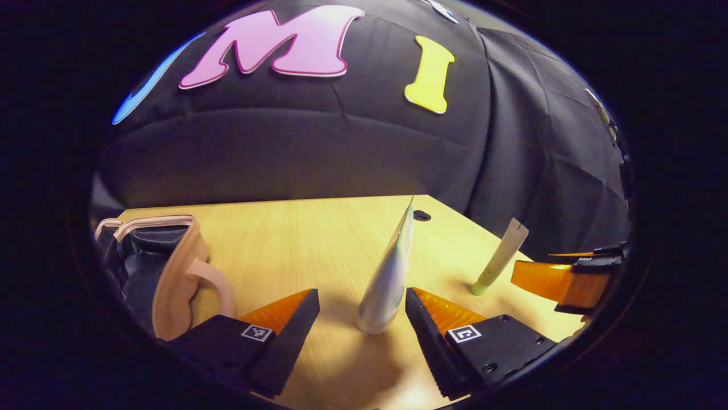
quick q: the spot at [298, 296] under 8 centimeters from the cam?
No
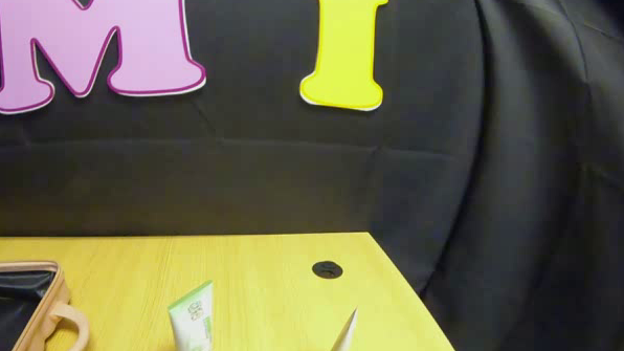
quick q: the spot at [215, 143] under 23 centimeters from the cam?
No
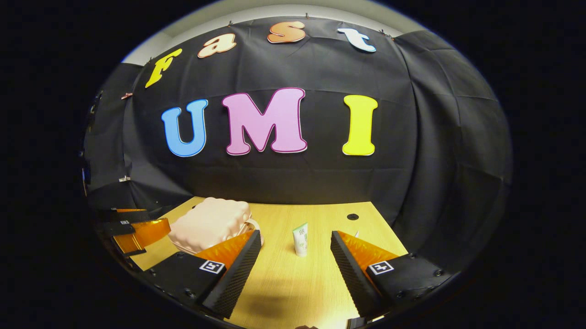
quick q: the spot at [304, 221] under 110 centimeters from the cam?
Yes
